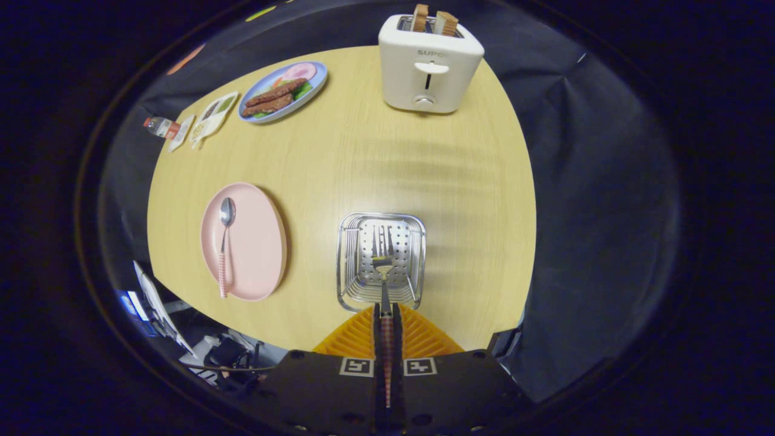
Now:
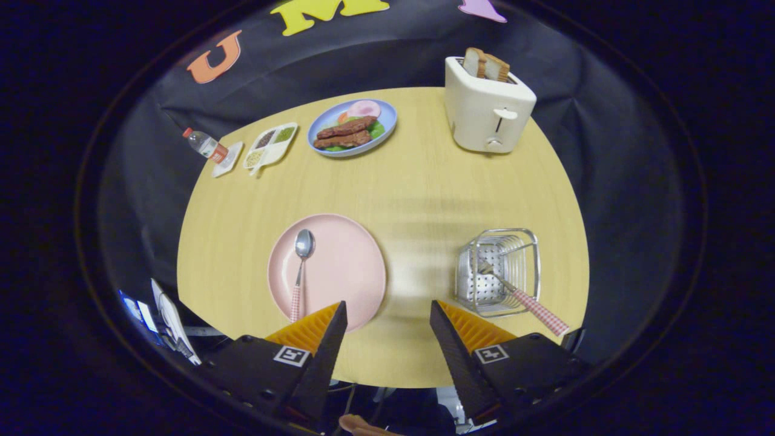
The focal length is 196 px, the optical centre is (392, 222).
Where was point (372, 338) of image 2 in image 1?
[284, 304]
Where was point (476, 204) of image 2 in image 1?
[390, 168]
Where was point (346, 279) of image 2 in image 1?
[259, 245]
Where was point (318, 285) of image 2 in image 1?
[239, 251]
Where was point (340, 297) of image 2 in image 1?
[255, 263]
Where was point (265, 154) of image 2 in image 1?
[207, 125]
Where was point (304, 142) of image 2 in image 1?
[238, 110]
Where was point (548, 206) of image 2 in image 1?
[488, 177]
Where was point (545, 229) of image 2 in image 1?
[479, 201]
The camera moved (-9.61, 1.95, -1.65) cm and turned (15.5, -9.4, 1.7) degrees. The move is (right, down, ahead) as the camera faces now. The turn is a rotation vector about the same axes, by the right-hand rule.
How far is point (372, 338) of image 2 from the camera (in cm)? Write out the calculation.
Match in image 1: (284, 304)
Lens distortion: too large to triangulate
Depth ≈ 24.9 cm
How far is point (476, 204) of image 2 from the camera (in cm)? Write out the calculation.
Match in image 1: (390, 168)
Lens distortion: too large to triangulate
Depth ≈ 30.2 cm
